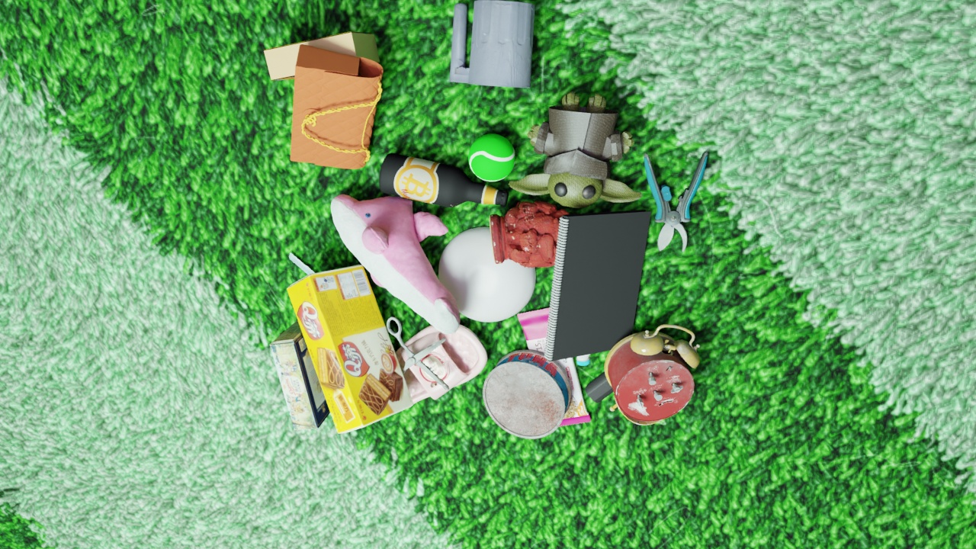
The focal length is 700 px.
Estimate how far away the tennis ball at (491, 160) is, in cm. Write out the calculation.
Edge pixels: (491, 133), (491, 182)
Physical span ~ 6.7 cm
Span in pixels = 182 - 133 = 49 px
Distance = focal length * physical span / span in pixels = 700 * 6.7 / 49 = 95.7 cm
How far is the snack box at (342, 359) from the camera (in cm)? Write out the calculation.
Edge pixels: (321, 272), (377, 421)
Physical span ~ 23.6 cm
Span in pixels = sqrt((377 - 321)**2 + (421 - 272)**2) = 159 px
Distance = focal length * physical span / span in pixels = 700 * 23.6 / 159 = 103.9 cm
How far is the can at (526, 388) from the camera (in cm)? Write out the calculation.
Edge pixels: (526, 349), (526, 438)
Physical span ~ 13.6 cm
Span in pixels = 438 - 349 = 89 px
Distance = focal length * physical span / span in pixels = 700 * 13.6 / 89 = 107.0 cm
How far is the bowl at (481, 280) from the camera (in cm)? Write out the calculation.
Edge pixels: (447, 244), (521, 311)
Physical span ~ 14.7 cm
Span in pixels = sqrt((521 - 447)**2 + (311 - 244)**2) = 100 px
Distance = focal length * physical span / span in pixels = 700 * 14.7 / 100 = 102.9 cm
